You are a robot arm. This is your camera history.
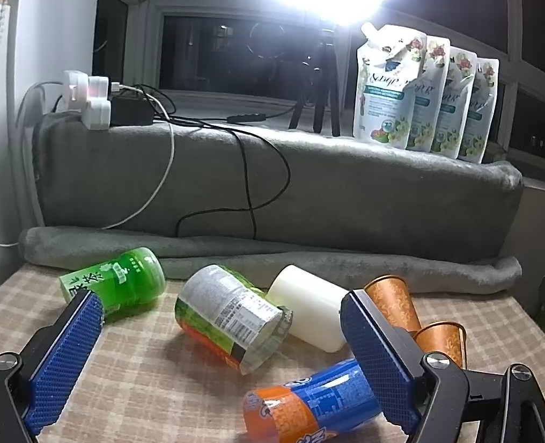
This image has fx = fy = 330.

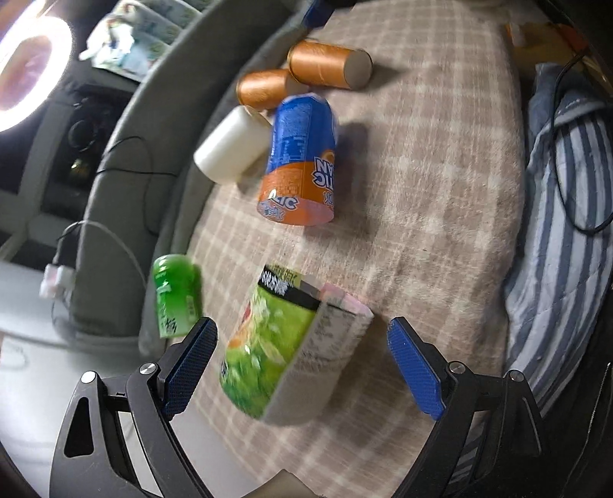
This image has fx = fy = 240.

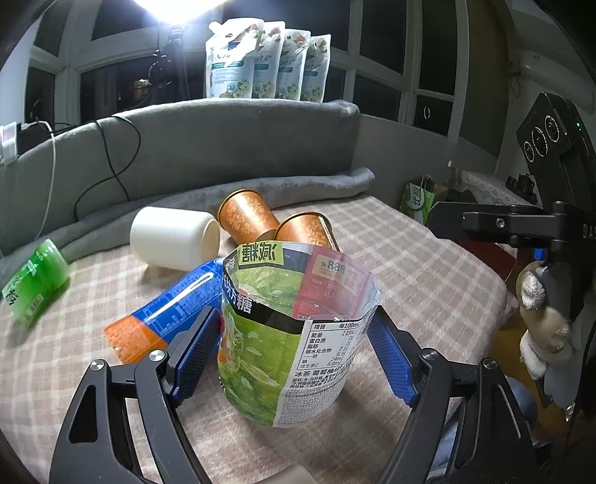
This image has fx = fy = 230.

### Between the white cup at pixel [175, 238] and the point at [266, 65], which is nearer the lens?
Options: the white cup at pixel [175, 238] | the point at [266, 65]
the white cup at pixel [175, 238]

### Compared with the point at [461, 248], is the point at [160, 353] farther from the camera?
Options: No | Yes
No

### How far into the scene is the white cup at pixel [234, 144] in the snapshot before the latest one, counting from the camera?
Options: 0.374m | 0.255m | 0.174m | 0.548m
0.255m

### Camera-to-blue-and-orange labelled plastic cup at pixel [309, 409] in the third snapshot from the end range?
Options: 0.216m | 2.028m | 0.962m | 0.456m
0.216m

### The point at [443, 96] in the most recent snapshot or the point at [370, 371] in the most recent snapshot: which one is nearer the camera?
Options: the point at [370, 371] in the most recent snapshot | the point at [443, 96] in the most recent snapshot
the point at [370, 371] in the most recent snapshot

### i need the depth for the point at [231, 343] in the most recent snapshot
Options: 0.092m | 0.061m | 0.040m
0.092m

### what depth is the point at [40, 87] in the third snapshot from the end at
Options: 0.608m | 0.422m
0.422m

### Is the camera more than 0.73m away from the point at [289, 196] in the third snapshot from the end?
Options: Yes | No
No

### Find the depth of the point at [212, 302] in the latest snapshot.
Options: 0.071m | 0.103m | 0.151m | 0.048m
0.151m

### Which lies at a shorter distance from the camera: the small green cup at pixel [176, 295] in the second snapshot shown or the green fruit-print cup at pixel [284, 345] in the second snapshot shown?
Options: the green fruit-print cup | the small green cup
the green fruit-print cup

